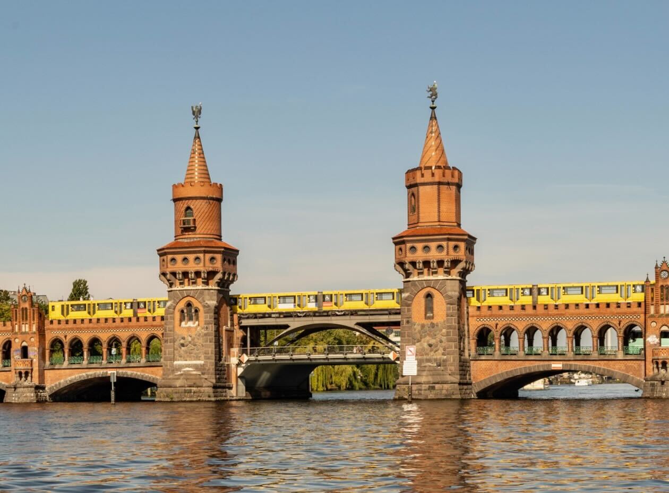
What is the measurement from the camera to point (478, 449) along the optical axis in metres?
51.1

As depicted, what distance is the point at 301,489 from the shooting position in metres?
39.6

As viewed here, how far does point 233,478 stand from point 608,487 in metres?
12.7

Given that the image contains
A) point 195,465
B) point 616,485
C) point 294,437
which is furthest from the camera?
point 294,437

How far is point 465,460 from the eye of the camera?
46781mm

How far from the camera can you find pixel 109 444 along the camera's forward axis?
2271 inches

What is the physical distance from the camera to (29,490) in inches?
1574

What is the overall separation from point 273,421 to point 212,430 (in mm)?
9773

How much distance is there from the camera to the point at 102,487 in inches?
1593

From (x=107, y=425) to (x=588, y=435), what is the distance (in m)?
30.0

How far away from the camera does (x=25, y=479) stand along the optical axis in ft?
142

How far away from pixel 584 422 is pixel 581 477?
2837cm

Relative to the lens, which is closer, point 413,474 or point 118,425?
point 413,474

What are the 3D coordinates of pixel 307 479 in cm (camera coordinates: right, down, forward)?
(-94, 802, 4188)

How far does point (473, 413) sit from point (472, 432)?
17425 millimetres

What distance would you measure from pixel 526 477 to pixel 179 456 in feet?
51.3

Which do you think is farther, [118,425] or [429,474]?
[118,425]

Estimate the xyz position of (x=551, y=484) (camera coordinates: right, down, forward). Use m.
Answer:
(7.03, 7.71, 39.44)

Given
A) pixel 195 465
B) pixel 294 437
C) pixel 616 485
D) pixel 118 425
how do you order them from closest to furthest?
pixel 616 485, pixel 195 465, pixel 294 437, pixel 118 425

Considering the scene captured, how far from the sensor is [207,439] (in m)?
59.0

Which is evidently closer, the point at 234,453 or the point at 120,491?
the point at 120,491

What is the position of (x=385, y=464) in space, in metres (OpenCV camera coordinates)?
(1.92, 8.24, 46.19)

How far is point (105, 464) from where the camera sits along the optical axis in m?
48.1
